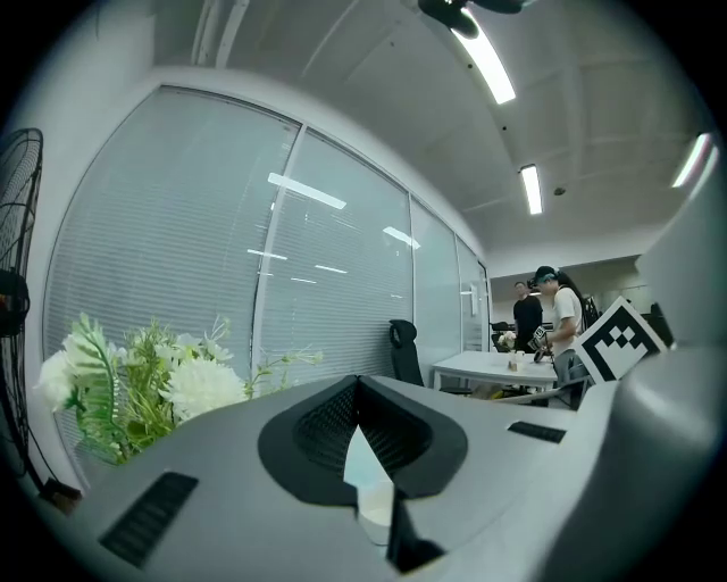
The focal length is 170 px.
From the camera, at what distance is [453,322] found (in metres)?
1.857

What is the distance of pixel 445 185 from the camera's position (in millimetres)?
2378

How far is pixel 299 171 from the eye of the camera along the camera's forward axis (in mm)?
838

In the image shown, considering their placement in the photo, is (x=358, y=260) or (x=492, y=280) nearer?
(x=358, y=260)

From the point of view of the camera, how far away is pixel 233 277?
0.610 metres

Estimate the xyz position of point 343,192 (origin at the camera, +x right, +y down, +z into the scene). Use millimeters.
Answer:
(-123, -643, 1026)

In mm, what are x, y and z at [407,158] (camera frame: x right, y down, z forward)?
(533, -1582, 1712)

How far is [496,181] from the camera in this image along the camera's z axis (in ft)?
7.715

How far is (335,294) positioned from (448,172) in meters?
3.027

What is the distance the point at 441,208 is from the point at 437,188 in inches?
15.05

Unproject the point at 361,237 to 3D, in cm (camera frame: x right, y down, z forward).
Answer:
(-0.5, -35.0, 107.7)

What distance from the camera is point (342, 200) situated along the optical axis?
1013 millimetres

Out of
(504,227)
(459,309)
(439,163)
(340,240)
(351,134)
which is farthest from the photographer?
(504,227)

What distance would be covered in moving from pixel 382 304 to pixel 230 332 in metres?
0.861

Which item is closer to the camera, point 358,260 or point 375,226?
point 358,260

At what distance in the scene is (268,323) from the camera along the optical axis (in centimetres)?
68.1

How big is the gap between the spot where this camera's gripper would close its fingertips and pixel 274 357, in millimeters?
726

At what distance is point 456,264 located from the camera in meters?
2.110

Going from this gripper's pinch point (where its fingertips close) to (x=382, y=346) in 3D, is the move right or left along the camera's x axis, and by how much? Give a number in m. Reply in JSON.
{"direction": "right", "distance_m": 0.120}

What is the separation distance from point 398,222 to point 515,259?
3647 millimetres

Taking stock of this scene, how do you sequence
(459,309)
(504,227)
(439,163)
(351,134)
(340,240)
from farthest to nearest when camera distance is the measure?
1. (504,227)
2. (439,163)
3. (459,309)
4. (351,134)
5. (340,240)

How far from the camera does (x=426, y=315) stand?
4.812 feet

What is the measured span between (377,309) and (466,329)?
1.746 meters

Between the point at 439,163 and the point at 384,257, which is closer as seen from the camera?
the point at 384,257

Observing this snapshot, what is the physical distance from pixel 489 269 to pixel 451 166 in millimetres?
2559

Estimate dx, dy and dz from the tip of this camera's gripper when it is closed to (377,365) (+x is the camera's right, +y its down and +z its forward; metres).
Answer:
(0.088, 0.419, 0.924)

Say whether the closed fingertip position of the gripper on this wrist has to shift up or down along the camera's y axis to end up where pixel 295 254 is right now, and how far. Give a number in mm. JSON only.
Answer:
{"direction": "up", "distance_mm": 234}
